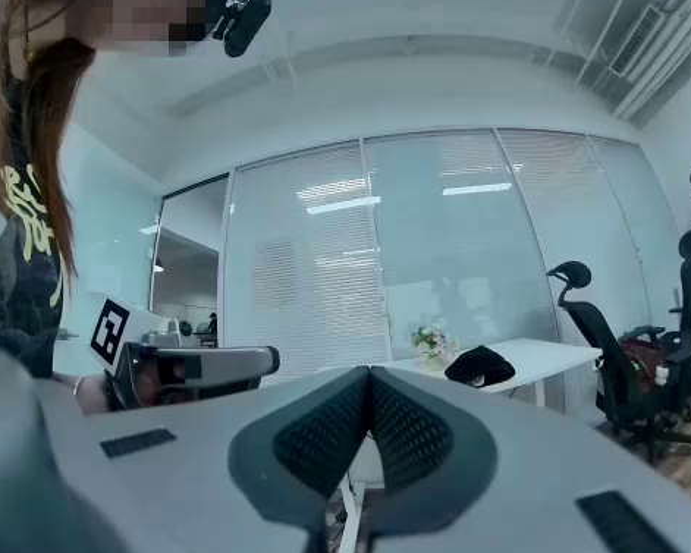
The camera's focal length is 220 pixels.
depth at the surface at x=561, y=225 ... 1.1 m
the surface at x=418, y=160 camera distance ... 1.4 m
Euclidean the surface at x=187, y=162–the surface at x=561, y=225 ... 3.3 m
